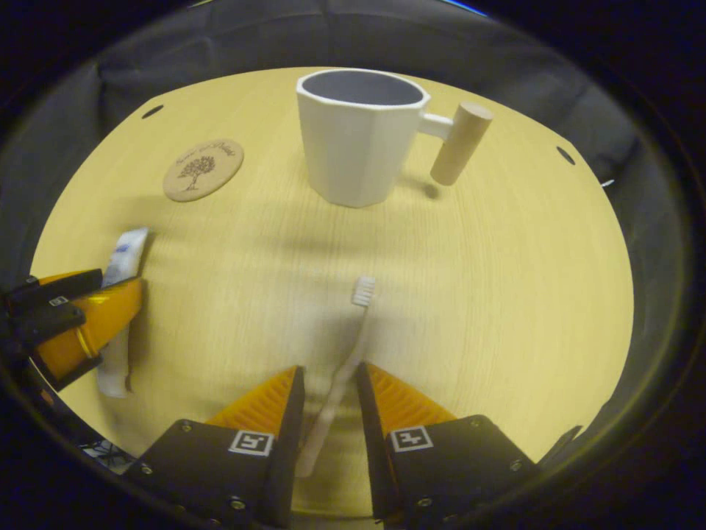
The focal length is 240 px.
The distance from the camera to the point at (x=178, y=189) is 177mm.
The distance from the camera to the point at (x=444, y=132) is 124mm.
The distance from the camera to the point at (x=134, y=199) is 170mm.
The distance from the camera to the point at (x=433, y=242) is 179mm.
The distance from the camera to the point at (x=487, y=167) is 220mm.
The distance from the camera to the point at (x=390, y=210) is 187mm.
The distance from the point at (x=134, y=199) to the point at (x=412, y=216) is 298mm.
